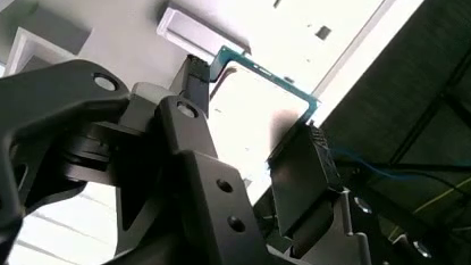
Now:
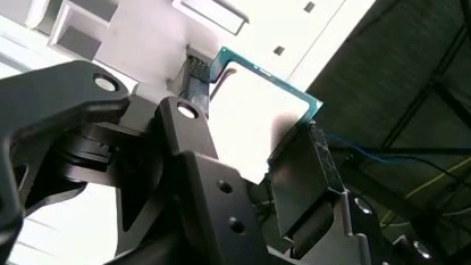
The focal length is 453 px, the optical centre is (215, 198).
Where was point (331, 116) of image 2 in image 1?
[338, 129]
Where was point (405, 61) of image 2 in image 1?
[416, 73]
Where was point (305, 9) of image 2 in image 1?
[318, 35]
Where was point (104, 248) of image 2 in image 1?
out of view
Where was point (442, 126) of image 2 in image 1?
[453, 140]
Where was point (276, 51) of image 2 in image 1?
hidden
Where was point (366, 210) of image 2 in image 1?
on the gripper
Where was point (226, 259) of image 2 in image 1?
on the gripper
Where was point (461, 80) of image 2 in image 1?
out of view
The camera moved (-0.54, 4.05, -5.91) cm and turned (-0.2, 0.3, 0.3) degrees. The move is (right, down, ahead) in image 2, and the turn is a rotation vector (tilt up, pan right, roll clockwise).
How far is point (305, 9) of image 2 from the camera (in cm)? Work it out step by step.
Match in image 1: (318, 35)
Lens distortion: small
With the camera's turn undone = (318, 35) rotated by (0.2, -0.3, -0.3) degrees = (315, 33)
Shift in y = 33 - 9 = 24 px
Pixels from centre = 33 - 198 = -165 px
Depth = (focal length * move down - pixels from centre * move ahead) / shift = (453 * 4.05 - (-165) * (-5.91)) / 24 = (1834.65 - 975.15) / 24 = 859.5 / 24 = 35.8 cm
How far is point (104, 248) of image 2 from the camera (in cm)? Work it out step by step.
Match in image 1: out of view, so can't triangulate
Depth by eye: about 50.5 cm
